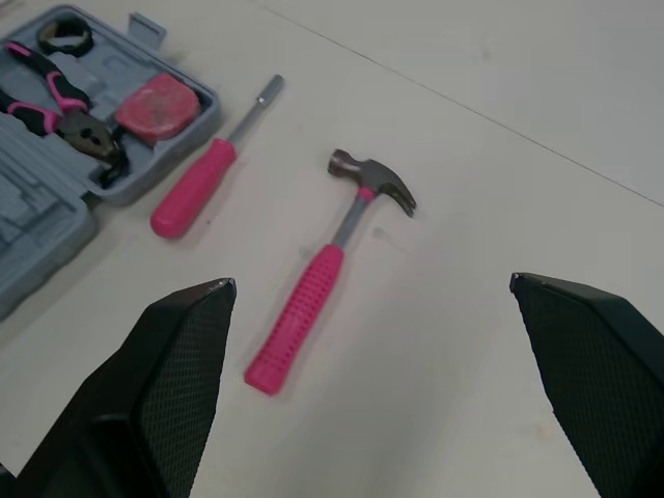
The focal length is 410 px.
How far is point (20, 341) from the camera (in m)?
0.251
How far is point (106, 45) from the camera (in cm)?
36.0
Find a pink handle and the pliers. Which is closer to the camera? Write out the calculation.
Pink handle: pixel (266, 374), depth ≈ 23.9 cm
Pliers: pixel (81, 130), depth ≈ 30.5 cm
Compare the depths: 23.9 < 30.5
Closer: pink handle
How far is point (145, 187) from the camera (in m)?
0.306
